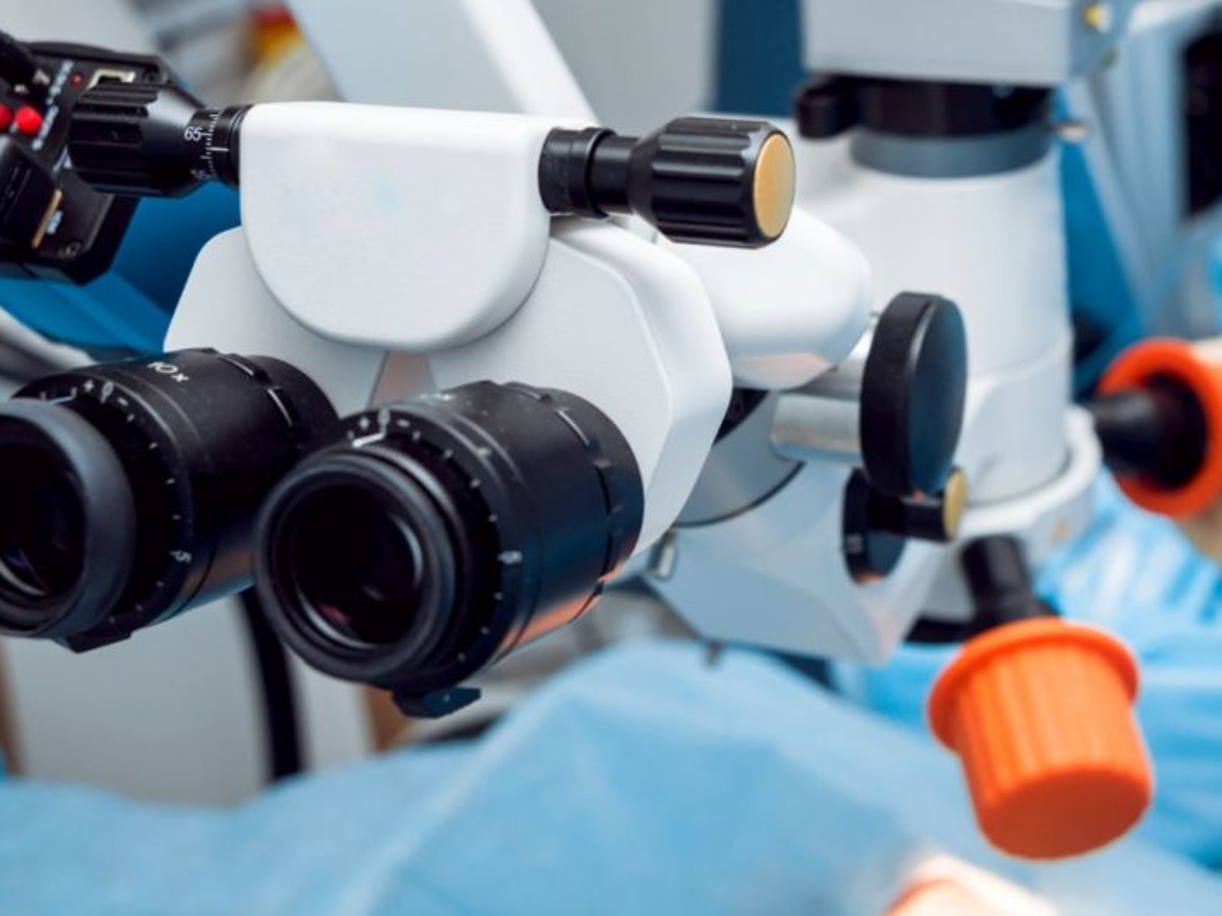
<question>What's the distance from my viewpoint to the black focus knob at <677, 178>?</question>
<answer>About 508 mm</answer>
<question>I want to know how far the white plastic casing at <546, 342> is from the camera.</question>
<answer>About 527 mm</answer>
<question>camera to the black plastic housing at <448, 537> distance pls</question>
<answer>About 473 mm</answer>
<question>Quick one: depth of the orange ridged cap at <1046, 737>?</question>
<answer>About 596 mm</answer>
<question>Tell me the distance between the camera and the spot at <699, 359>.</question>
<answer>About 533 mm</answer>
<question>What's farther from the viewpoint: the spot at <303, 294> or the spot at <147, 858>?</question>
<answer>The spot at <147, 858></answer>
